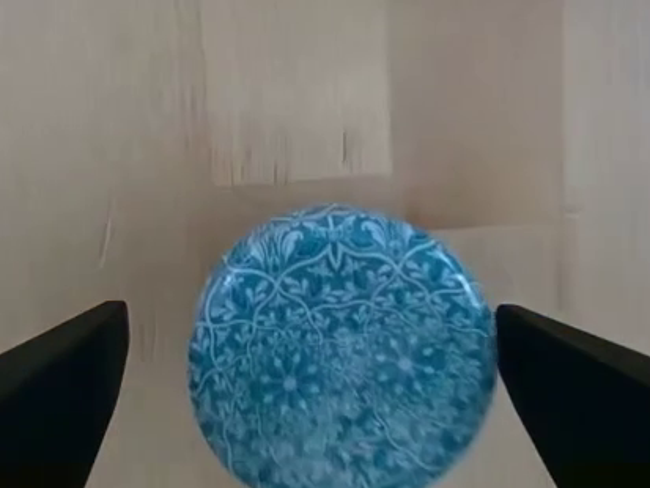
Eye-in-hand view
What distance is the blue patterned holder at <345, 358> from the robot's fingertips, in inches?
0.5 in
